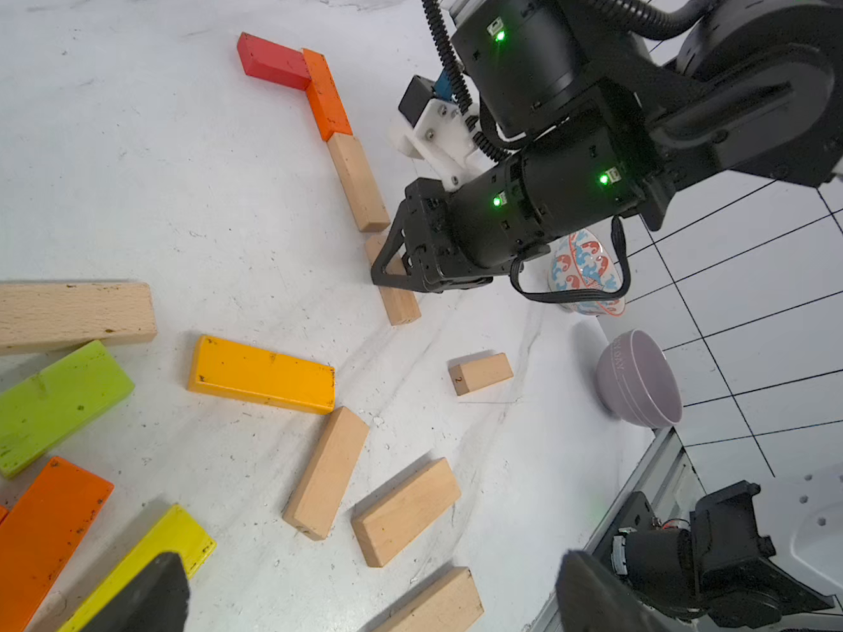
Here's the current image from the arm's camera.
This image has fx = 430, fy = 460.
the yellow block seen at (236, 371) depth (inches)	9.9
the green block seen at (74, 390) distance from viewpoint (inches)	7.9
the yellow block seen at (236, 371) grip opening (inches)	1.2
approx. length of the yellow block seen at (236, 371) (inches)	3.6
